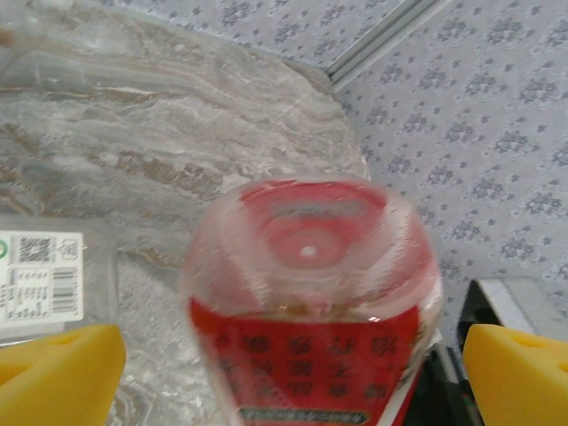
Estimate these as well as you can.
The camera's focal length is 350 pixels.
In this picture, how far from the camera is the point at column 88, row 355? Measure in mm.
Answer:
79 millimeters
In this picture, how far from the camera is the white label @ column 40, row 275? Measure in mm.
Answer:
220 millimeters
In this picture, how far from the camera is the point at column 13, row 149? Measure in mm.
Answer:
282 millimeters
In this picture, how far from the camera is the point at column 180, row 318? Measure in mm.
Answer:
324 millimeters
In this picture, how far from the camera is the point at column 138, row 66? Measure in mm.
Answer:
401 millimeters
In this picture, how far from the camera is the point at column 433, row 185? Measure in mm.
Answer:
678 millimeters
